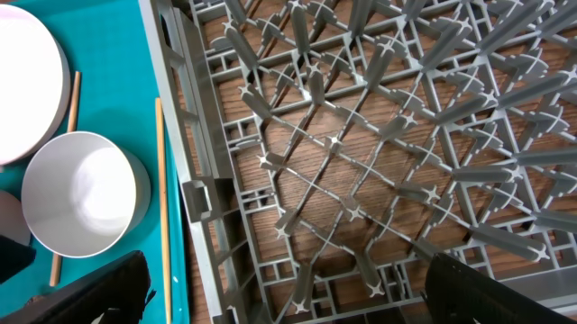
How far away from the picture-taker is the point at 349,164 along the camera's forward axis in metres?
0.290

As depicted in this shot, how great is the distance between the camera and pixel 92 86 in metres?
0.332

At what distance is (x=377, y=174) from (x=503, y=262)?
14.2cm

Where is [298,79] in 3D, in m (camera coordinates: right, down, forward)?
(0.013, -0.079, 0.286)

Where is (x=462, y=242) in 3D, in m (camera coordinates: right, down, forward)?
(0.163, 0.076, 0.267)

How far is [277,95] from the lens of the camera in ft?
0.962

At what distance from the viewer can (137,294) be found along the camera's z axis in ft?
0.291

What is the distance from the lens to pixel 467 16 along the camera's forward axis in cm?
27.1

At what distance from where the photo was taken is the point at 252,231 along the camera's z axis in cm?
29.2

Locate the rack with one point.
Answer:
(379,135)

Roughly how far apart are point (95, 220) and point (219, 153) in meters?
0.169

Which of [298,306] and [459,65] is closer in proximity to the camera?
[298,306]

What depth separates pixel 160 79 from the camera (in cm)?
21.3

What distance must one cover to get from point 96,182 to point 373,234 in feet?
0.967

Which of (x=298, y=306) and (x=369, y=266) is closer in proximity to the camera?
(x=298, y=306)

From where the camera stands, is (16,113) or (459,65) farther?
(16,113)

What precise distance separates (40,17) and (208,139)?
0.941ft

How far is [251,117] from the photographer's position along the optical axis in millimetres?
291
